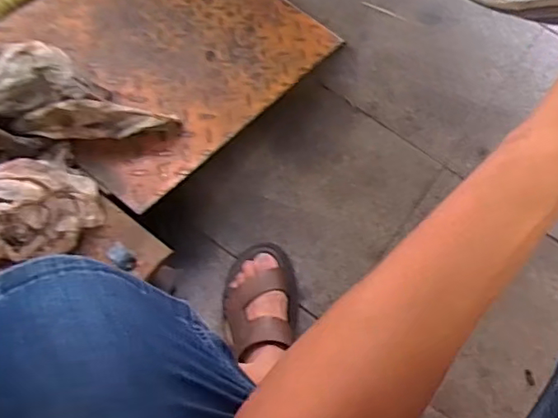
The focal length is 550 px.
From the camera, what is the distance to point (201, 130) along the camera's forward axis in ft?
2.533

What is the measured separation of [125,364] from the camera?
32.0cm

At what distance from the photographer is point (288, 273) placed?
2.618 feet

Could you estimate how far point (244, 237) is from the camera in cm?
83.0

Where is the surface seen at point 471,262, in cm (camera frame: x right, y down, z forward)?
(9.5, 2.7, 26.3)

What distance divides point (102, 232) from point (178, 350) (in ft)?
1.305

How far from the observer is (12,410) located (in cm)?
30.6

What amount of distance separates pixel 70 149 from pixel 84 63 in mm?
147

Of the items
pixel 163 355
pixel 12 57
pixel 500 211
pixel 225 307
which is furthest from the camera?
pixel 225 307

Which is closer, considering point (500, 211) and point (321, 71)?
point (500, 211)

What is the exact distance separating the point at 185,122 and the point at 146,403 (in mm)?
509

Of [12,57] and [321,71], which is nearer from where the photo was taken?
[12,57]

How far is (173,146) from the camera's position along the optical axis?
2.495 ft

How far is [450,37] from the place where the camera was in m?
0.862

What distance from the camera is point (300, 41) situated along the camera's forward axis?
0.854 meters

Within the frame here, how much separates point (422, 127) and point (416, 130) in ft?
0.033

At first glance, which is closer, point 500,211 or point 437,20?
point 500,211

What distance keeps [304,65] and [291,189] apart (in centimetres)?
18.9

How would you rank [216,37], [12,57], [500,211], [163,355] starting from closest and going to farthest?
[500,211] < [163,355] < [12,57] < [216,37]

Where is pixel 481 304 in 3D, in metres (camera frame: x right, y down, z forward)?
(0.103, 0.049, 0.271)

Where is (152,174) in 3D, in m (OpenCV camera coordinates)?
(-0.159, -0.045, 0.731)

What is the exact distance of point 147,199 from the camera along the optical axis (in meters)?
0.721

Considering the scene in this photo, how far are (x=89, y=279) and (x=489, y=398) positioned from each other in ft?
1.991
